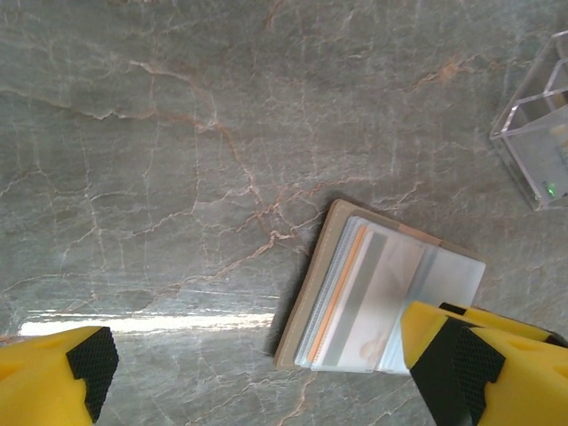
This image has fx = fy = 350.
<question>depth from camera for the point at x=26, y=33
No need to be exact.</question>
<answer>12 centimeters, roughly.</answer>
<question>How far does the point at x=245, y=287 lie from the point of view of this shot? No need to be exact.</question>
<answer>It's roughly 19 centimeters from the lens.</answer>
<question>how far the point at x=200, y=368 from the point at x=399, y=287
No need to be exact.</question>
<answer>My estimate is 13 centimeters.</answer>
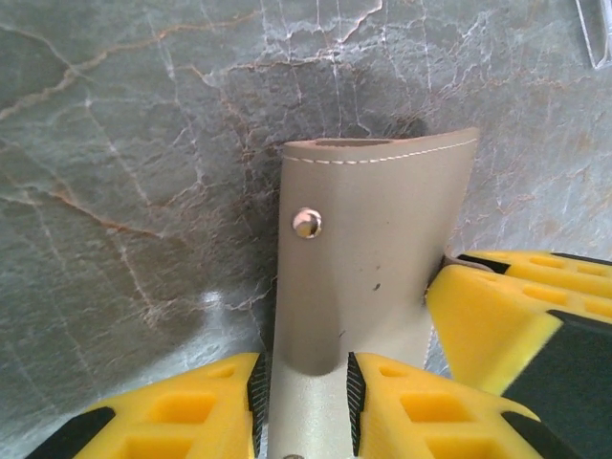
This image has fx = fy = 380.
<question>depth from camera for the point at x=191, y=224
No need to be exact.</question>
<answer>9 centimeters, roughly.</answer>
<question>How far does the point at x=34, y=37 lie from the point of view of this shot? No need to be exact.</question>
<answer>It's roughly 6 centimeters from the lens.</answer>
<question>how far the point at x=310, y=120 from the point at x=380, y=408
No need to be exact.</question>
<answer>My estimate is 7 centimeters.</answer>
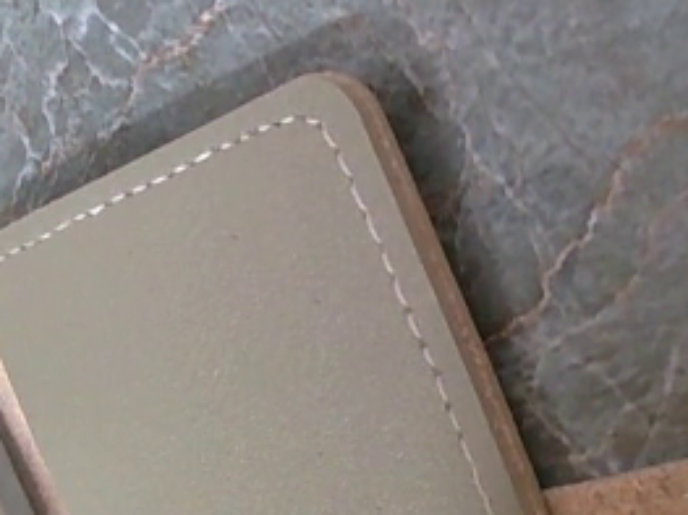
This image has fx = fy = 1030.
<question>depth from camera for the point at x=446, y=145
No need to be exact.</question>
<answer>9 centimeters, roughly.</answer>
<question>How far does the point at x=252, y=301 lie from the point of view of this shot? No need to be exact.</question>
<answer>It's roughly 10 centimeters from the lens.</answer>
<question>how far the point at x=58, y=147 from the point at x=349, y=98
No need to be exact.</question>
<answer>My estimate is 4 centimeters.</answer>
